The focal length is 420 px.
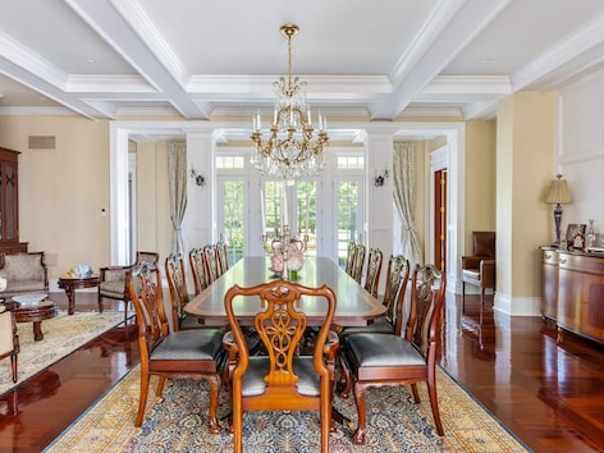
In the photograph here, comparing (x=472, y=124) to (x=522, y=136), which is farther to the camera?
(x=472, y=124)

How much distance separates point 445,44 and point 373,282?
224 cm

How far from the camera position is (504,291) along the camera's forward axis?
5482 mm

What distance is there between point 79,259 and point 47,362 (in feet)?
11.5

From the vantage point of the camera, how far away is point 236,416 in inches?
75.2

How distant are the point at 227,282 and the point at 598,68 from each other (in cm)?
437

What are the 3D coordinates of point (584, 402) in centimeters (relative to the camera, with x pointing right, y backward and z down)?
(188, -284, 118)

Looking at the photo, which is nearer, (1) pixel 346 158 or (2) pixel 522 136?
(2) pixel 522 136

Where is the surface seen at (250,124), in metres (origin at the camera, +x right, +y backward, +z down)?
(-0.83, -6.63, -1.63)

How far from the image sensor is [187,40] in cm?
405

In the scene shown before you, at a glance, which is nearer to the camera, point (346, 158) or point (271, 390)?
point (271, 390)

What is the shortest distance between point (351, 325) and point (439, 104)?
5.06 metres

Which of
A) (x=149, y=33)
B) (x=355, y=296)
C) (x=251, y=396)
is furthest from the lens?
(x=149, y=33)

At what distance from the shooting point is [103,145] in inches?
260

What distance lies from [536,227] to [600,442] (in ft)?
11.3

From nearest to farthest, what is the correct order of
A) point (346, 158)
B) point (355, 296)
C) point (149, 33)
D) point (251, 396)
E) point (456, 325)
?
point (251, 396) < point (355, 296) < point (149, 33) < point (456, 325) < point (346, 158)

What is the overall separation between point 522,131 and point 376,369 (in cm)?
430

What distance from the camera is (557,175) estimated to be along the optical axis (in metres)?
5.10

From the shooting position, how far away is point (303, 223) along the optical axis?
8.47 meters

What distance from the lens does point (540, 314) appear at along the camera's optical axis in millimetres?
5286

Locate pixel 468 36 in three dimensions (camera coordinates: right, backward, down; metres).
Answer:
(1.42, -3.58, -1.62)

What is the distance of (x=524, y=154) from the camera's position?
5.28m

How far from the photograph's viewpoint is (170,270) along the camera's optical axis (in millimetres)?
2826
